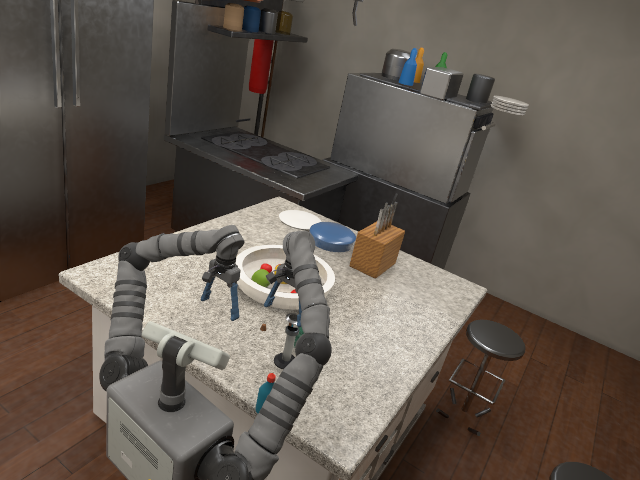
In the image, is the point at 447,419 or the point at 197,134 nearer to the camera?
the point at 447,419

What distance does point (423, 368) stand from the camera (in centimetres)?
218.2

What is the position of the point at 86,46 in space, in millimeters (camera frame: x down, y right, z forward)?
(-1265, -1527, 3237)

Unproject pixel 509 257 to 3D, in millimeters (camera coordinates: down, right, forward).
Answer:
(168, 1819, 4750)

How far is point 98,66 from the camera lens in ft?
11.029

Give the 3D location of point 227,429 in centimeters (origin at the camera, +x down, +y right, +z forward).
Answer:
(48.2, -23.5, 125.8)

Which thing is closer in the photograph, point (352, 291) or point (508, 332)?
point (352, 291)

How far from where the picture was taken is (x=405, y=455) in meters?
2.942

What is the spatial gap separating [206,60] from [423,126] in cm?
199.6

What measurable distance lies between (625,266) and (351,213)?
2.411 m

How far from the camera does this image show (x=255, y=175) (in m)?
3.997

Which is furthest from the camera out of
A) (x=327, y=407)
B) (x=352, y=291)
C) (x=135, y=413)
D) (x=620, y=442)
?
(x=620, y=442)

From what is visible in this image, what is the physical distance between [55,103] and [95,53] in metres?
0.448

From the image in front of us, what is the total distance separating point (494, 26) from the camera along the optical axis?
4.261 m

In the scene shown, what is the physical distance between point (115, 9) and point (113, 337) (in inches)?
106.20

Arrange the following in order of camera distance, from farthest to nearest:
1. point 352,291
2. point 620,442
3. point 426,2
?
point 426,2
point 620,442
point 352,291

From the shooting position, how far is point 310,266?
4.676ft

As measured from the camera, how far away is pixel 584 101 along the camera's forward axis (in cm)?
405.9

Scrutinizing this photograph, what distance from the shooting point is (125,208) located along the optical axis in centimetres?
404.7

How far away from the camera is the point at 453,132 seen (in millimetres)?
4025

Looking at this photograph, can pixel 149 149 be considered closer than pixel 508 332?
No

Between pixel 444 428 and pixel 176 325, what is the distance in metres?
1.978

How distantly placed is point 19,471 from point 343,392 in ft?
5.556
